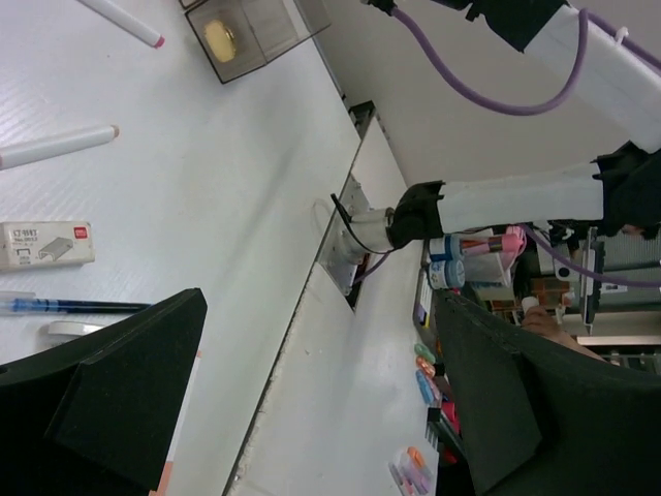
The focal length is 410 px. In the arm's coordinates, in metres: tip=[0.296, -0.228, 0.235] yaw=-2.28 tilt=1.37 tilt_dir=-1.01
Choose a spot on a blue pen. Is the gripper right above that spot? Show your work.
Blue pen: at (72, 306)
Spot straight below the gripper: (39, 341)
Error right in the image ~ 0.013 m
Error up in the image ~ 0.026 m
Image right, in the arm's axes = (cos(yaw), sin(yaw)) = (cos(-2.28), sin(-2.28)) = (-0.651, -0.759)
Image up, in the arm's axes = (-sin(yaw), cos(yaw)) = (0.759, -0.651)
Move = error right * image right + error up * image up = 0.013 * (-0.651, -0.759) + 0.026 * (0.759, -0.651) = (0.011, -0.027) m
New position = tip + move = (0.296, -0.228) + (0.011, -0.027) = (0.307, -0.255) m
Length of the move = sqrt(0.011**2 + (-0.027)**2) = 0.029 m
Lined up (within 0.02 m)? 0.029 >= 0.02, so no
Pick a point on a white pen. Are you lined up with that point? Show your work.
White pen: at (58, 147)
Spot straight below the gripper: (39, 341)
Error right in the image ~ -0.021 m (as if seen from straight overhead; perspective puts the point's pixel right of the landing spot)
Error up in the image ~ 0.138 m
Image right, in the arm's axes = (cos(yaw), sin(yaw)) = (cos(-2.28), sin(-2.28)) = (-0.651, -0.759)
Image up, in the arm's axes = (-sin(yaw), cos(yaw)) = (0.759, -0.651)
Move = error right * image right + error up * image up = -0.021 * (-0.651, -0.759) + 0.138 * (0.759, -0.651) = (0.118, -0.074) m
New position = tip + move = (0.296, -0.228) + (0.118, -0.074) = (0.414, -0.302) m
Length of the move = sqrt(0.118**2 + (-0.074)**2) = 0.139 m
Lined up (within 0.02 m)? 0.139 >= 0.02, so no
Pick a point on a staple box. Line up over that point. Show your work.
Staple box: at (48, 245)
Spot straight below the gripper: (39, 341)
Error right in the image ~ -0.014 m (as if seen from straight overhead; perspective puts the point's pixel right of the landing spot)
Error up in the image ~ 0.061 m
Image right, in the arm's axes = (cos(yaw), sin(yaw)) = (cos(-2.28), sin(-2.28)) = (-0.651, -0.759)
Image up, in the arm's axes = (-sin(yaw), cos(yaw)) = (0.759, -0.651)
Move = error right * image right + error up * image up = -0.014 * (-0.651, -0.759) + 0.061 * (0.759, -0.651) = (0.055, -0.029) m
New position = tip + move = (0.296, -0.228) + (0.055, -0.029) = (0.351, -0.257) m
Length of the move = sqrt(0.055**2 + (-0.029)**2) = 0.062 m
Lined up before the move (within 0.02 m)? 0.062 >= 0.02, so no
